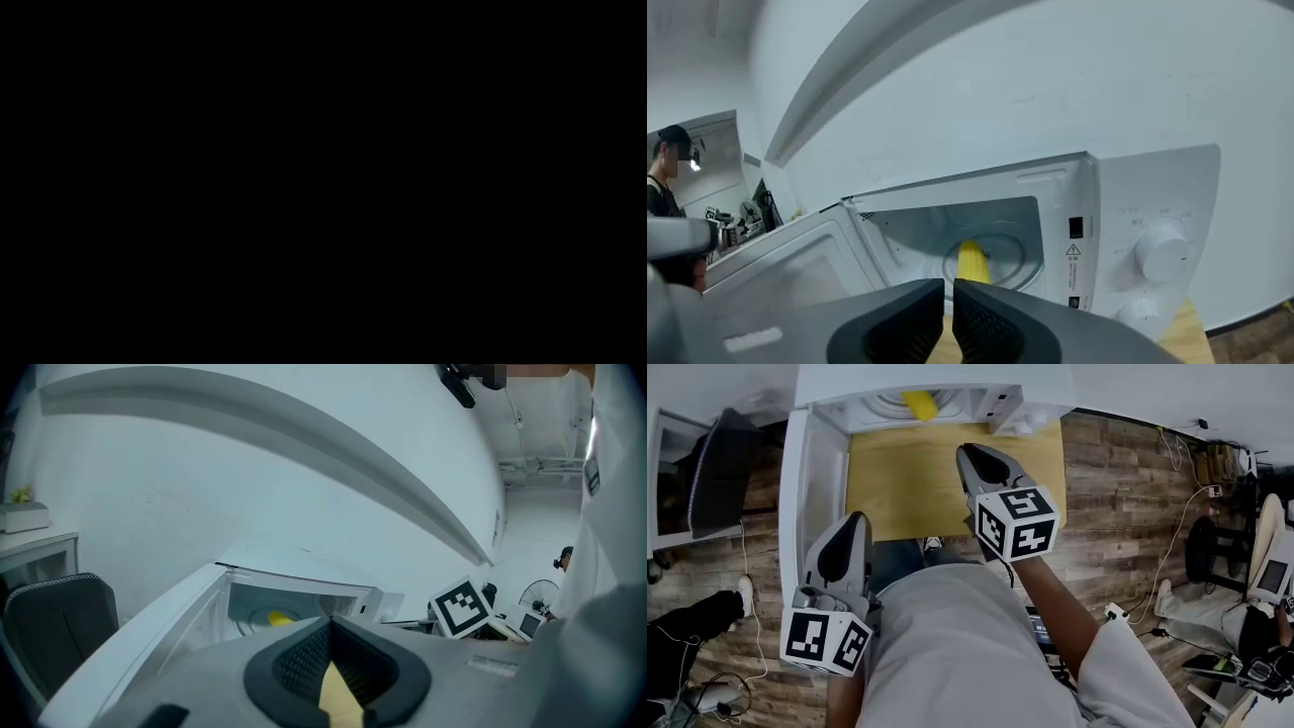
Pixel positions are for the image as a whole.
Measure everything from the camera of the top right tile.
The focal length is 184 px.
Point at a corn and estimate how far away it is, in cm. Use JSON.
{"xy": [973, 261], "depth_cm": 30.2}
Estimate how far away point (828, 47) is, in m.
0.500
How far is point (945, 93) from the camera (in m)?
0.536
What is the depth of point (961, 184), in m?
0.183
